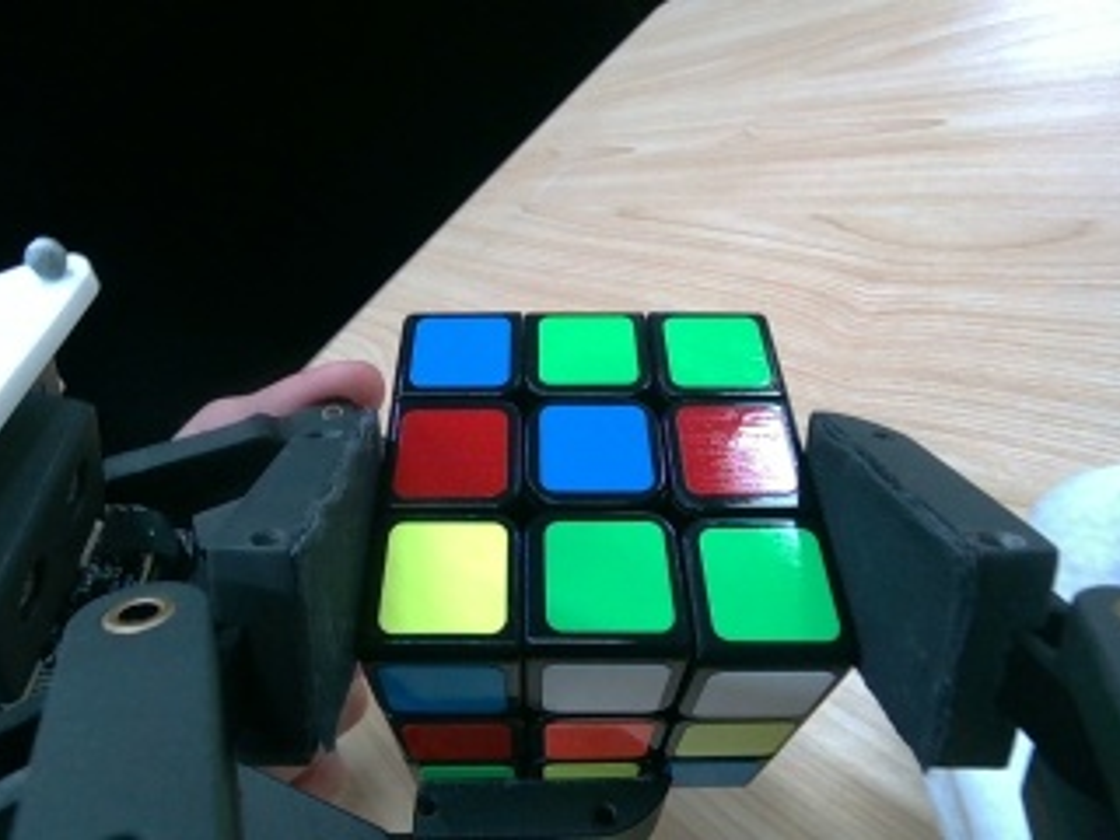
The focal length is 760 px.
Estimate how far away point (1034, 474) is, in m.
0.192
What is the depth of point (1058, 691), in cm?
6.4
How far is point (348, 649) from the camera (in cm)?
8.1
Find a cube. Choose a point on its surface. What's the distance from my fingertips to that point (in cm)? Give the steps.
Where the fingertips would meet: pixel (589, 464), depth ≈ 11.2 cm
Cube: pixel (596, 474), depth ≈ 9.6 cm
Forward = object depth − fingertip depth = 9.6 − 11.2 = -1.6 cm
Right of the fingertips ≈ 0.0 cm
Down from the fingertips ≈ 0.0 cm
Distance = √(forward² + right² + down²) = √((-1.6)² + 0.0² + 0.0²) = 1.6 cm
